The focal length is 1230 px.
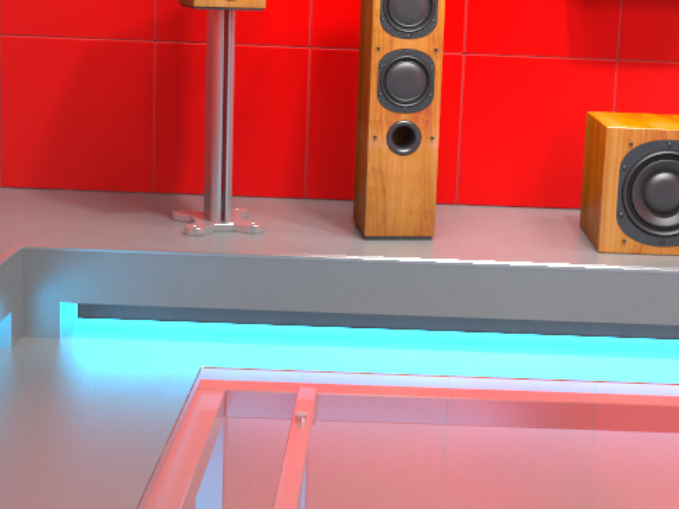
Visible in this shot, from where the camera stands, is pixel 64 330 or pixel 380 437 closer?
pixel 380 437

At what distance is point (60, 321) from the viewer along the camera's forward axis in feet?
11.1

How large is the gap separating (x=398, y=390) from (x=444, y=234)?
2603 mm

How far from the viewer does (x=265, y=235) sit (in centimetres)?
355

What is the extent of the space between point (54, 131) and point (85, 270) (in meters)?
0.88

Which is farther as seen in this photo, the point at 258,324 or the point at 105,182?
the point at 105,182

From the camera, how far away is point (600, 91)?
3.96 m

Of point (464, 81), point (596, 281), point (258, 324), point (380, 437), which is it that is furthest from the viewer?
point (464, 81)

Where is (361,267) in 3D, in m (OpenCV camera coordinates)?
(0.06, 0.03, 3.31)

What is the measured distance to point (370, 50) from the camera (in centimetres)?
341

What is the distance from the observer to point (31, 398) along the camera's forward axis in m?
2.95

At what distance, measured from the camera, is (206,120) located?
3.60 m

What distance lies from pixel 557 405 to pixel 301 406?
0.21 metres

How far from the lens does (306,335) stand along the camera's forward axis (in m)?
3.47

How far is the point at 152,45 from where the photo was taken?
13.1ft

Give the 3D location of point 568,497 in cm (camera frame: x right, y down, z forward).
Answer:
(16, 17, 85)

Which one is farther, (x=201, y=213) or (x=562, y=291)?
(x=201, y=213)

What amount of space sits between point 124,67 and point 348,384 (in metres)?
3.11

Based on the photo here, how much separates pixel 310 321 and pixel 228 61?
776mm

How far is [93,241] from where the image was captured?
342cm

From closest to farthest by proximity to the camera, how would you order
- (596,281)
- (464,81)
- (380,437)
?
(380,437) < (596,281) < (464,81)

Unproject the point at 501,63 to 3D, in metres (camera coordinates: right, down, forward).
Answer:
(0.53, -0.62, 3.95)

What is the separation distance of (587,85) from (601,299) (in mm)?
936
